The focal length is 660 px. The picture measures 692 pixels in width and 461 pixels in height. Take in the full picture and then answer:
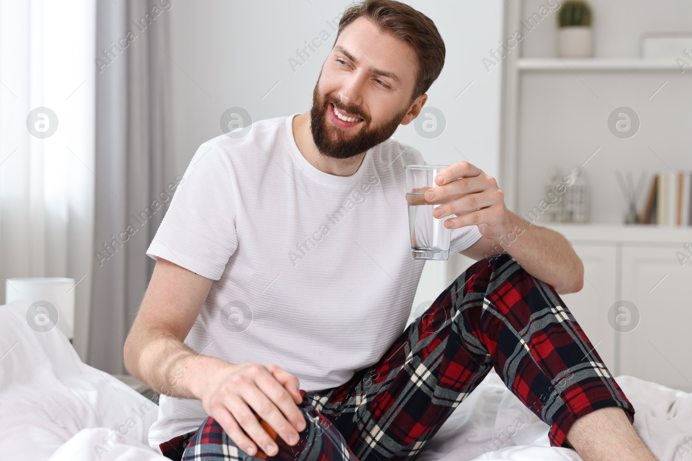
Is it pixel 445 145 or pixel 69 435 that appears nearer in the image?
pixel 69 435

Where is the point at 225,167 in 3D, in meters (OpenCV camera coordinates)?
(-0.21, -0.11, 1.13)

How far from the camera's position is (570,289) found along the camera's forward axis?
1200mm

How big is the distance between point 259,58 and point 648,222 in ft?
5.69

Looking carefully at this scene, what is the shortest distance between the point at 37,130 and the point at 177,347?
55.9 inches

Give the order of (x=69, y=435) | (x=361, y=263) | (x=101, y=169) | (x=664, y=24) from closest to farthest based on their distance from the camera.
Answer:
1. (x=69, y=435)
2. (x=361, y=263)
3. (x=101, y=169)
4. (x=664, y=24)

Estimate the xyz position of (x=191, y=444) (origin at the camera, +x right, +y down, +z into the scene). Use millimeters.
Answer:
(-196, 271, 833)

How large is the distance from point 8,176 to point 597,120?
2279 millimetres

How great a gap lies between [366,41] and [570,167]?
1909 mm

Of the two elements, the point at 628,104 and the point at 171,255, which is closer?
the point at 171,255

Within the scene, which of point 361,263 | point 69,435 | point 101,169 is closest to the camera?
point 69,435

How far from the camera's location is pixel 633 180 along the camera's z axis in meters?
2.82

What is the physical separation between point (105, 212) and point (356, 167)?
136 cm

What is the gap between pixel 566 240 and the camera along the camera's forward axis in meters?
1.25

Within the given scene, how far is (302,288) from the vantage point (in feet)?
3.81

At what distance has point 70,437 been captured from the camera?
1000 mm

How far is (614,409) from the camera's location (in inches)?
35.5

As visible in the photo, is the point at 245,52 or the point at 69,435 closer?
the point at 69,435

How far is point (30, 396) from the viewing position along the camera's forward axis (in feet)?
3.62

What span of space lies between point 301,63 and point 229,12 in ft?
1.24

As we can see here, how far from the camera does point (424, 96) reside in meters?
1.35

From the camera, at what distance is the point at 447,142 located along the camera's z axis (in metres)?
2.48

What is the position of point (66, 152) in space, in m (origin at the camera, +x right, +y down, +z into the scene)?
(-0.92, -0.26, 2.15)
